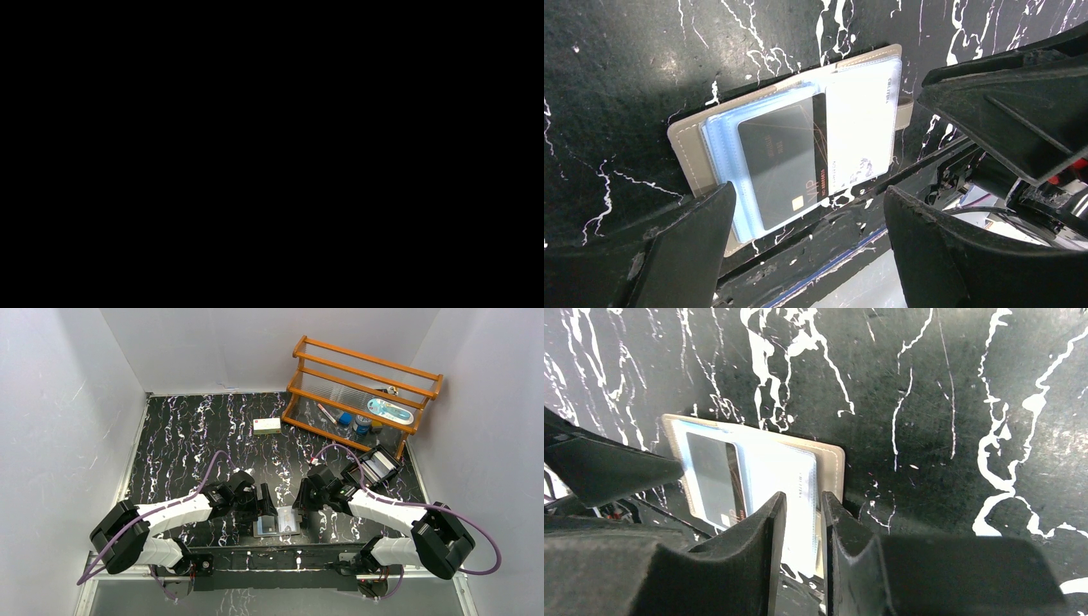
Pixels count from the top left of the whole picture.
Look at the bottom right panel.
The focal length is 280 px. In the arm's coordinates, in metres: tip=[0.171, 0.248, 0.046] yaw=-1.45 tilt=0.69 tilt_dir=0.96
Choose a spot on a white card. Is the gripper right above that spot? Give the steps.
White card: pixel (782, 472)
Spot straight below the gripper: (830, 474)
Gap right in the picture ≈ -0.029 m
Gap up in the picture ≈ -0.001 m
Picture right, in the arm's axes = (cos(yaw), sin(yaw)) = (cos(-1.45), sin(-1.45)) = (0.121, -0.993)
Picture up, in the arm's axes = (-sin(yaw), cos(yaw)) = (0.993, 0.121)
Move = gap right · picture right + gap up · picture up = -0.029 · (0.121, -0.993) + (-0.001) · (0.993, 0.121) = (-0.005, 0.029) m
Goal = tip + move = (0.171, 0.248) + (-0.005, 0.029) = (0.166, 0.277) m
Length of the move = √((-0.005)² + 0.029²) = 0.029 m
Lined up (within 0.02 m)? 0.029 ≥ 0.02, so no
